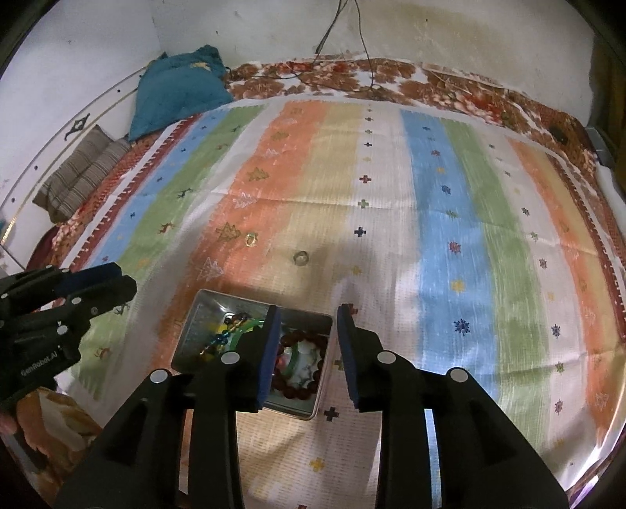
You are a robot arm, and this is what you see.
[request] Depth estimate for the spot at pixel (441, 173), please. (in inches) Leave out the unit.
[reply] 15.0
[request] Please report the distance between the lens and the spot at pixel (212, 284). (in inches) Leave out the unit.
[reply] 11.6
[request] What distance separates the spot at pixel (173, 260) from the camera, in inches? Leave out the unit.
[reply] 12.7
